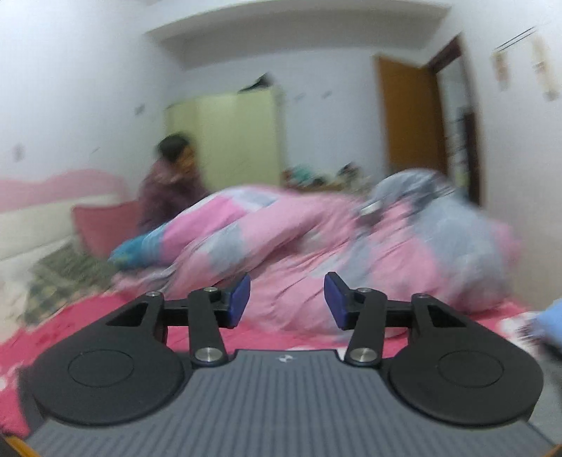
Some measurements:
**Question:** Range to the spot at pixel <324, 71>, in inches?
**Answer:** 95.8 inches

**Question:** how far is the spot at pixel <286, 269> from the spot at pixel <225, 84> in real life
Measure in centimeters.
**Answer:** 249.0 centimeters

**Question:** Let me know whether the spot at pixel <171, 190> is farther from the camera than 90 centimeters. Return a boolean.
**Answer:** True

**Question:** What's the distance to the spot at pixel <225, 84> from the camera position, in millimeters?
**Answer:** 2574 millimeters

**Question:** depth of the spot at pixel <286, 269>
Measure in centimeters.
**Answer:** 81.6 centimeters

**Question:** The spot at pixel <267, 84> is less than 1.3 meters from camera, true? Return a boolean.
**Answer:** False

